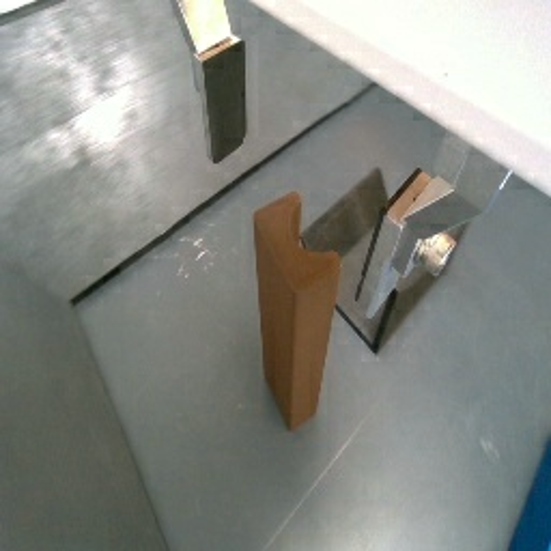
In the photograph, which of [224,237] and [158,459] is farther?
[224,237]

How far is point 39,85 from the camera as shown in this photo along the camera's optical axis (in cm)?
32.5

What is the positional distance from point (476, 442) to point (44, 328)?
373 millimetres

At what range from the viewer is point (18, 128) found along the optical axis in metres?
0.32

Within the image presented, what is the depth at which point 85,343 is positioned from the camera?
0.31 metres

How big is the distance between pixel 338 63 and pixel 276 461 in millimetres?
414

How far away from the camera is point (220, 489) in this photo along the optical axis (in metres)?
0.26

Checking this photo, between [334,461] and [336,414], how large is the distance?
30mm

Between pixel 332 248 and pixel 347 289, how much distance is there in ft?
0.12

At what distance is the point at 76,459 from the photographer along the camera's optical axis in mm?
235

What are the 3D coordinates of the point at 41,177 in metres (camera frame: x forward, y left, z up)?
(0.325, 0.221, 0.073)

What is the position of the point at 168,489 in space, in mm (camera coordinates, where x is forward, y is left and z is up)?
(262, 78, -124)

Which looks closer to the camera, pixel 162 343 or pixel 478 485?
pixel 478 485

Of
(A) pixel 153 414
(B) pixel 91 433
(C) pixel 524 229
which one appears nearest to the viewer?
(B) pixel 91 433

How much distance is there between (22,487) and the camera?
20.3cm

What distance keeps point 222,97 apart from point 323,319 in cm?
10.4

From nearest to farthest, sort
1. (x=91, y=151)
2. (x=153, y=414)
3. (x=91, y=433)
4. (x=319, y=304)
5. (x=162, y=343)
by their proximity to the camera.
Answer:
(x=319, y=304) → (x=91, y=433) → (x=153, y=414) → (x=162, y=343) → (x=91, y=151)

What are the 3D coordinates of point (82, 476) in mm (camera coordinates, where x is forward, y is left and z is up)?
(231, 129, -103)

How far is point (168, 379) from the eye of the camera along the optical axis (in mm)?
305

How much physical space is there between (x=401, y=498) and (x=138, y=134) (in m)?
0.36

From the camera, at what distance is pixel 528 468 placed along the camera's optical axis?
0.863 ft

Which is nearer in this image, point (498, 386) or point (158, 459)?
point (158, 459)

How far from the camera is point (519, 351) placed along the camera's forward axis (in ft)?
1.01
